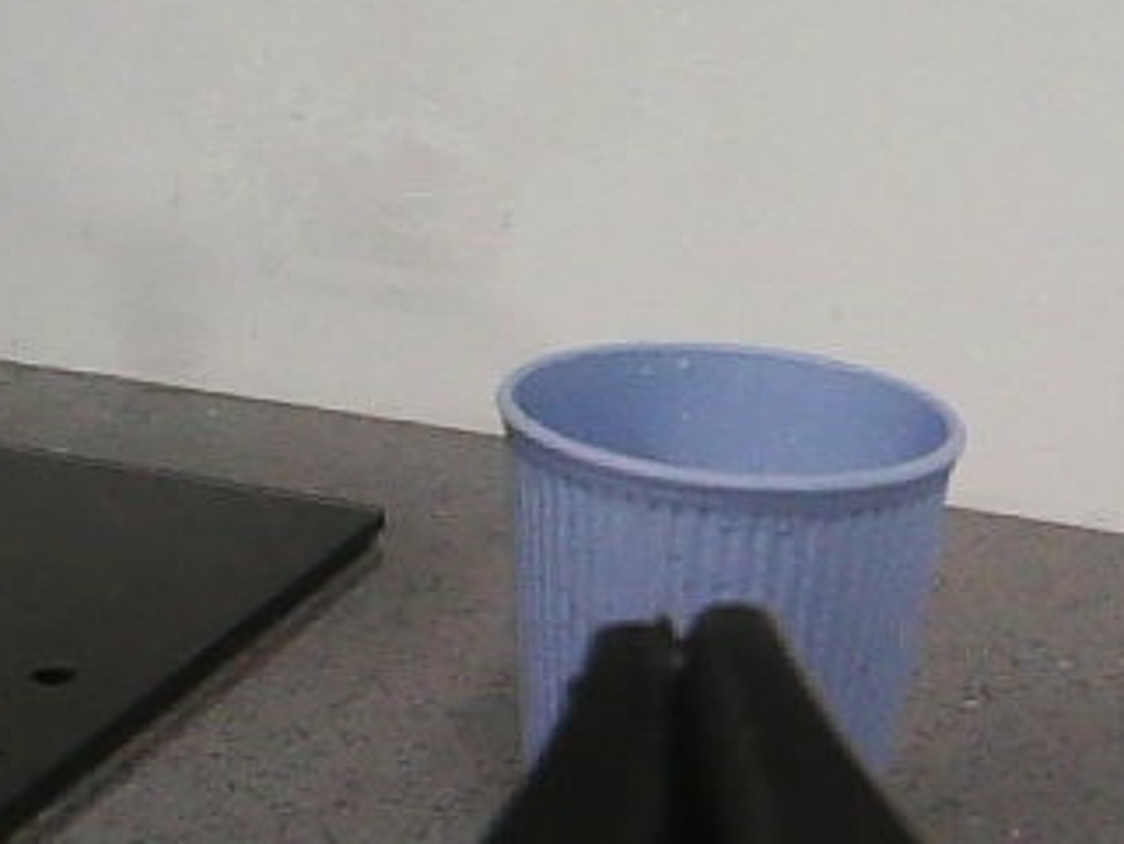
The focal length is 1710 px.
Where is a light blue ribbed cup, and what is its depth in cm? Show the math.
Location: (688, 478)
Opposite edges: (515, 548), (935, 561)
Apparent size = sqrt((935 - 515)^2 + (561 - 548)^2) = 420 px
True size ≈ 7.0 cm
Distance = focal length * true size / apparent size = 1710 * 7.0 / 420 = 28.5 cm
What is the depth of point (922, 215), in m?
0.565
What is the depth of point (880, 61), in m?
0.559
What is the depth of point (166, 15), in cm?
61.0
